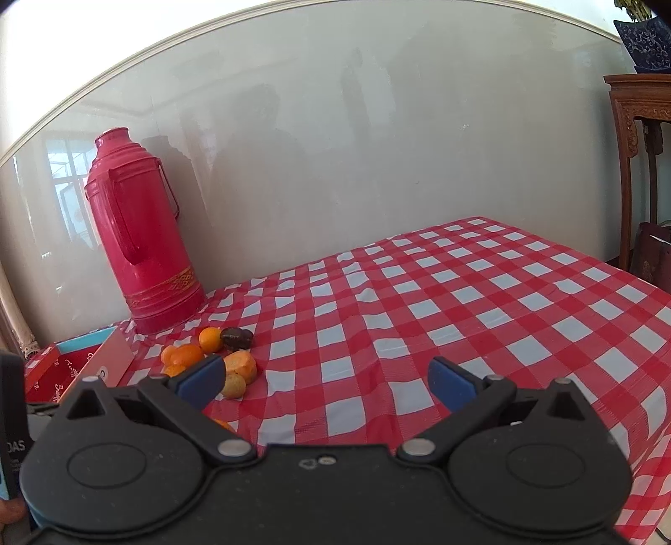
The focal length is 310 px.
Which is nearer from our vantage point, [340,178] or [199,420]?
[199,420]

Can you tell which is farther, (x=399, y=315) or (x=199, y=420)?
(x=399, y=315)

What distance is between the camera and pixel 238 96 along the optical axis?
498mm

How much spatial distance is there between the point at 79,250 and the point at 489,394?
2.589 feet

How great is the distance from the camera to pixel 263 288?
530 mm

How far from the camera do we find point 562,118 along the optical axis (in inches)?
21.98

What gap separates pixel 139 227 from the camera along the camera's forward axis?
42.0cm

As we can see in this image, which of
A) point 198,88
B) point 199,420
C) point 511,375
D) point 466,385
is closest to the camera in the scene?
point 199,420

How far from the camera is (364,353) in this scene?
0.961ft

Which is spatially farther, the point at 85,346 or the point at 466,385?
the point at 85,346

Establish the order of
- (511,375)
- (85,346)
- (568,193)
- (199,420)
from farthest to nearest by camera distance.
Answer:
1. (568,193)
2. (85,346)
3. (511,375)
4. (199,420)

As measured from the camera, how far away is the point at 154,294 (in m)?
0.46

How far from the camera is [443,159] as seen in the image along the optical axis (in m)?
0.58

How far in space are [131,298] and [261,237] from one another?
0.27 meters

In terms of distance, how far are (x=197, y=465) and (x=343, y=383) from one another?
0.22 meters

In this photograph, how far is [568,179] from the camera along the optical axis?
0.62 m

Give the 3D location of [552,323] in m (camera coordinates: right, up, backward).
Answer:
(0.212, -0.037, -0.238)

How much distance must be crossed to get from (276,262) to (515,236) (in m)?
0.45

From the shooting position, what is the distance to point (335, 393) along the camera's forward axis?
25.2 cm

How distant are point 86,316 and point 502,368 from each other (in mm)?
831

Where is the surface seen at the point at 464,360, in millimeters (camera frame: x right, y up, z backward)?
(115, -64, -243)

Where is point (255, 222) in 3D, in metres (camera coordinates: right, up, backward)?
(-0.140, 0.120, -0.585)

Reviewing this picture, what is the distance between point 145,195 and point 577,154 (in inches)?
39.83
